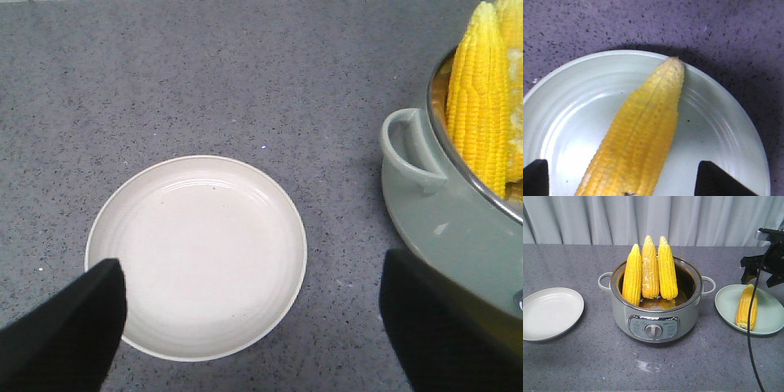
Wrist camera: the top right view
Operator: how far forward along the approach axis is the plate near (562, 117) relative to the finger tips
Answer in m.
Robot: 0.090 metres
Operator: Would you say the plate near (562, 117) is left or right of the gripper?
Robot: Left
